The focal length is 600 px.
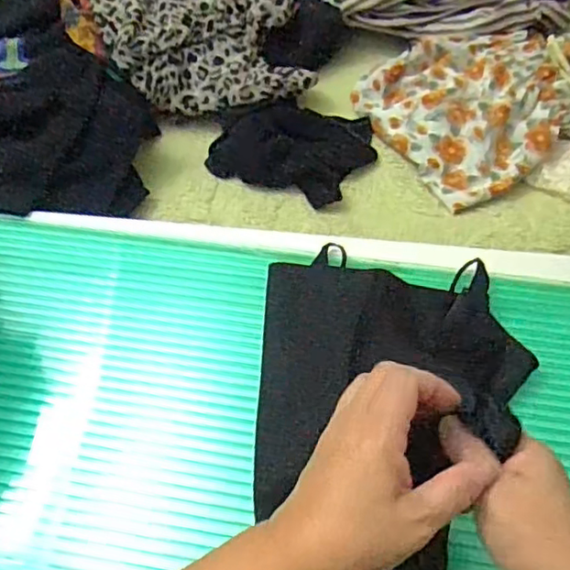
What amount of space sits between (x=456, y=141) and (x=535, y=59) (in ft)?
0.451

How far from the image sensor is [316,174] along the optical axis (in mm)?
708

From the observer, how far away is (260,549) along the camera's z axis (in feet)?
0.978

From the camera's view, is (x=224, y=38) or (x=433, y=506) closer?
(x=433, y=506)

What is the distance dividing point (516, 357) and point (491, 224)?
0.202m

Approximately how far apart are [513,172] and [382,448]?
1.551ft

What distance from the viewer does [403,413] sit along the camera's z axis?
0.314m

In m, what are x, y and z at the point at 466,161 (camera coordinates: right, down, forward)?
(0.208, -0.141, 0.691)

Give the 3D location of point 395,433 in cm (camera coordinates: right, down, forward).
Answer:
(5.6, 7.6, 30.8)

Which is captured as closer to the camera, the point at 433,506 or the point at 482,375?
the point at 433,506

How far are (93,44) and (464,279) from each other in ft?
1.718

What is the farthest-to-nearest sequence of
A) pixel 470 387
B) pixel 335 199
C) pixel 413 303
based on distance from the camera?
pixel 335 199 > pixel 413 303 > pixel 470 387

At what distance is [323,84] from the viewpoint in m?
0.783

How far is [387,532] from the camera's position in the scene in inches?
11.60

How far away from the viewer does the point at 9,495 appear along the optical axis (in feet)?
2.395

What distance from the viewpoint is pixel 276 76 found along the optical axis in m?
0.729

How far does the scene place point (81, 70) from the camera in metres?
0.717

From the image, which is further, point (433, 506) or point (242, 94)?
point (242, 94)

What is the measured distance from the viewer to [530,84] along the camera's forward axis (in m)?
0.686

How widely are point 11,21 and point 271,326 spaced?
577 millimetres

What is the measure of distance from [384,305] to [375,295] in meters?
0.016

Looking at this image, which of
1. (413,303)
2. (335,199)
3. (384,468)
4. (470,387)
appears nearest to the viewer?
(384,468)

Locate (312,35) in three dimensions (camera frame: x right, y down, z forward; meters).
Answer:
(0.035, -0.328, 0.790)
